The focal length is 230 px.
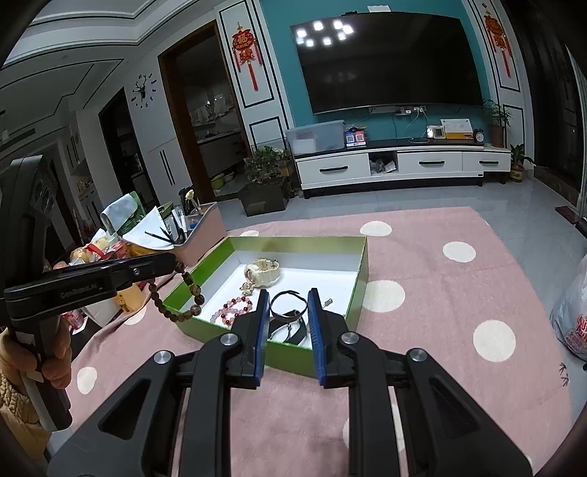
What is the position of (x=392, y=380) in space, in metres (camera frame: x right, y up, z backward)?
(0.036, -0.051, -0.063)

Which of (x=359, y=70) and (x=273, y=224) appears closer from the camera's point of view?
(x=273, y=224)

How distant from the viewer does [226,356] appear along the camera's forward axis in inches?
2.73

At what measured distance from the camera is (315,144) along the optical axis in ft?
5.60

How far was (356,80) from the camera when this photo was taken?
153.2 centimetres

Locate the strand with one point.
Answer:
(183,301)

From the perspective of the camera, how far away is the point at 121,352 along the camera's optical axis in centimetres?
30.6

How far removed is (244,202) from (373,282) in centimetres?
170.0

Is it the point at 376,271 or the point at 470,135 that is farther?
the point at 470,135

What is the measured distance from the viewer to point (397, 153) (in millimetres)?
1559

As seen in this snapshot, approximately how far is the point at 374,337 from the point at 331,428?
13.2 centimetres

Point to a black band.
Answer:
[288,312]

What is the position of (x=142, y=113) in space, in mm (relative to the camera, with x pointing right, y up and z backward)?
(-1974, 1670, -2186)

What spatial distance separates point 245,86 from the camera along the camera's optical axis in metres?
1.81

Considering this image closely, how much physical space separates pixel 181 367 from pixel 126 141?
4.58 metres

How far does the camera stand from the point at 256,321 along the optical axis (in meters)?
0.09

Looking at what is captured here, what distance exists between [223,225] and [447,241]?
0.58m

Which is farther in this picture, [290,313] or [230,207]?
[230,207]

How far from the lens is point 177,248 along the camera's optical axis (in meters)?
0.51
